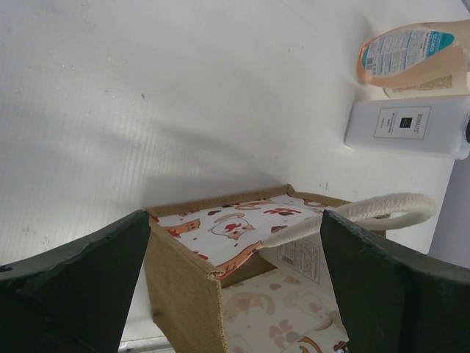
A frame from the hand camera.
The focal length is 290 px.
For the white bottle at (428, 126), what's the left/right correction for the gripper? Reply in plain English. Estimate: 9.9 inches right.
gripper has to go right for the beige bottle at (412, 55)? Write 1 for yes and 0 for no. 1
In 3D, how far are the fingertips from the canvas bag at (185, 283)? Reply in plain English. I estimate 4.6 inches.
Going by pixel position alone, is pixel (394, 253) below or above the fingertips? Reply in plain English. In the picture, pixel (394, 253) is below the fingertips.
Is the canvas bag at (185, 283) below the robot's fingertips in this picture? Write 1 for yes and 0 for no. 1.
